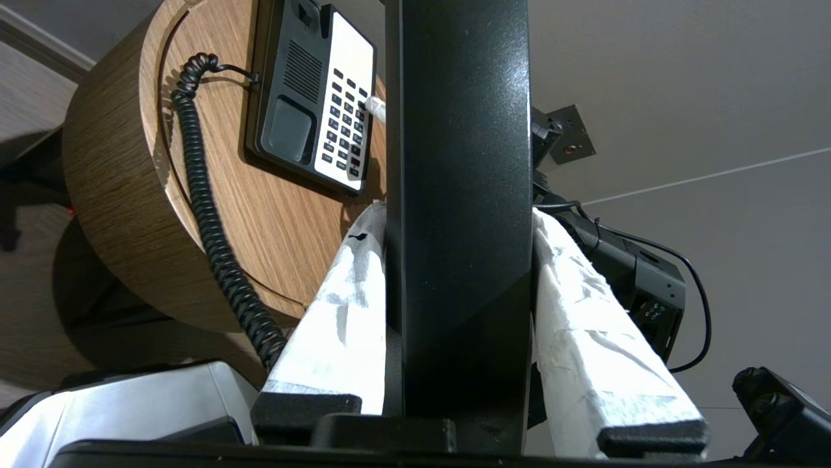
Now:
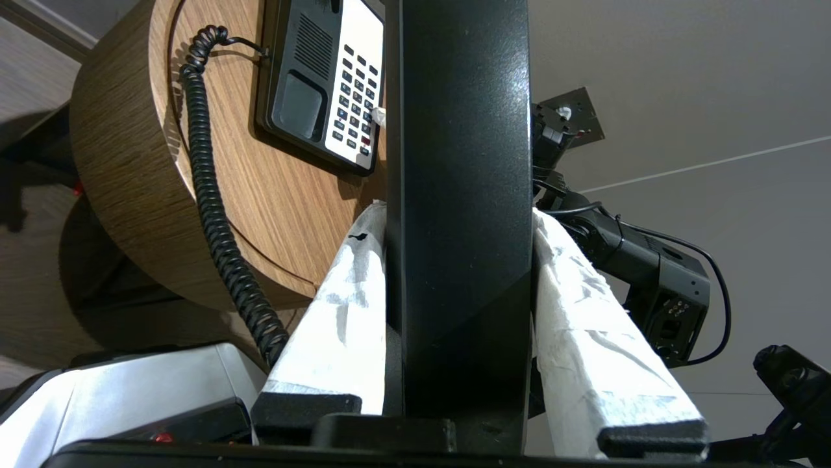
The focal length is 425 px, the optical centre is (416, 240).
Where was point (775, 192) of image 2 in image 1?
[764, 206]
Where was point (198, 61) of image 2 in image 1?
[189, 87]
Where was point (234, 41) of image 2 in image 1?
[223, 69]
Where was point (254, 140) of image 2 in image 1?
[243, 164]
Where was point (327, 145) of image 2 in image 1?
[317, 168]
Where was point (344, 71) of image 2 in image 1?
[333, 95]
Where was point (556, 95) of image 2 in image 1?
[546, 112]
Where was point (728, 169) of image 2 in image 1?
[718, 184]
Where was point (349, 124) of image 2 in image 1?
[339, 146]
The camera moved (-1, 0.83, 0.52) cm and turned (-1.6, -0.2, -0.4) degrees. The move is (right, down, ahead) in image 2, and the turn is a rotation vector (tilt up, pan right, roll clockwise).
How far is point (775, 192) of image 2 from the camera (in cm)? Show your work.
Match in image 1: (764, 206)
Lens distortion: small
Without the rotation = (764, 206) rotated by (1.6, 0.2, 0.4) degrees = (768, 196)
Parallax in x = 768 - 775 = -7 px, too small to triangulate
Depth ≈ 83.7 cm
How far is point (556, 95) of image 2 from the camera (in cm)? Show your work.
Match in image 1: (546, 112)
Lens distortion: small
Without the rotation = (546, 112) rotated by (1.6, 0.2, 0.4) degrees = (550, 100)
Parallax in x = 550 - 556 = -6 px, too small to triangulate
Depth ≈ 83.3 cm
